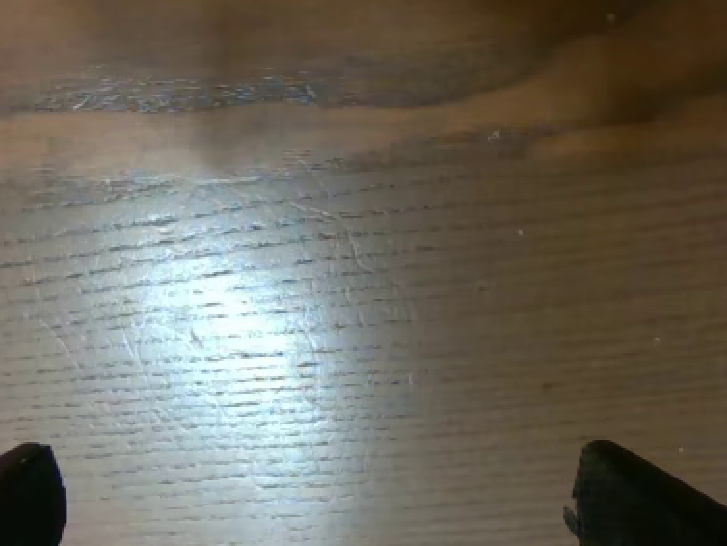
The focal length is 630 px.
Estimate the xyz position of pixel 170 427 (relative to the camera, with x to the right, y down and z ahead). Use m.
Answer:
(-0.053, 0.042, 0.167)

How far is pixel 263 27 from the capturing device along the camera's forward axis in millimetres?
122

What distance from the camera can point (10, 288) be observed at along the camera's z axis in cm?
14.6

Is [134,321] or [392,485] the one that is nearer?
[134,321]

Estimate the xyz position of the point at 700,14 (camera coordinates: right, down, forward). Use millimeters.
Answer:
(65, -50, 125)

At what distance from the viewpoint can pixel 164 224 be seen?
140 mm

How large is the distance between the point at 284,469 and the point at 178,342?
50 millimetres

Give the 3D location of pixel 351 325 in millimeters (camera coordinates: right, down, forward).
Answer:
(-3, 13, 154)

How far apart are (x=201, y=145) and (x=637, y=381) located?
122 mm

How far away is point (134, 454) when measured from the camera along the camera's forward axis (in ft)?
0.563

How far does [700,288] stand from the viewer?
0.504ft

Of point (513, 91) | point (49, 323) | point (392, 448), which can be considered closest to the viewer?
point (513, 91)

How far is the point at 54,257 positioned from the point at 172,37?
0.060m

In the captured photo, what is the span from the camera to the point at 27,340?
0.153 metres

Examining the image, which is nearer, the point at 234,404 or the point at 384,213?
the point at 384,213

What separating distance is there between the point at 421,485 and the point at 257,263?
8.2 centimetres

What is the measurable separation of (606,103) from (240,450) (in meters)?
0.125

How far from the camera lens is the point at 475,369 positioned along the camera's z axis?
0.532ft

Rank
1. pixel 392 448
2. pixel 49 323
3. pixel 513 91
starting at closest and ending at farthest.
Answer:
1. pixel 513 91
2. pixel 49 323
3. pixel 392 448

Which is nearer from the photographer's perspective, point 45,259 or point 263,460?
point 45,259

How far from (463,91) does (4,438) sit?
0.152 meters

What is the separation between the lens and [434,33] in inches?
4.89

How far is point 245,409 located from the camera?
0.543 feet
